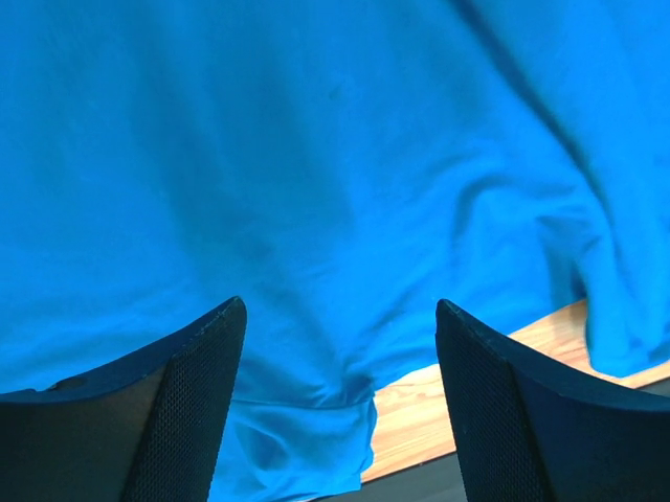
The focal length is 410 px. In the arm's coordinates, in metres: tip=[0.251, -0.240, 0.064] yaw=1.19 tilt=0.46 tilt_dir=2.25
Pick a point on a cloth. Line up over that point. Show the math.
Cloth: at (345, 164)
Going straight down, the gripper lands at: (313, 246)
Offset right in the image ≈ 0.015 m
Offset up in the image ≈ 0.040 m
Image right, in the arm's axes = (cos(yaw), sin(yaw)) = (cos(1.19), sin(1.19)) = (0.372, 0.928)
Image up, in the arm's axes = (-sin(yaw), cos(yaw)) = (-0.928, 0.372)
Move = offset right × image right + offset up × image up = 0.015 × (0.372, 0.928) + 0.040 × (-0.928, 0.372) = (-0.032, 0.029) m
Target = tip + move = (0.251, -0.240) + (-0.032, 0.029) = (0.219, -0.211) m
Distance to move = √((-0.032)² + 0.029²) = 0.043 m
Lined up before the move (within 0.02 m)? 0.043 ≥ 0.02, so no
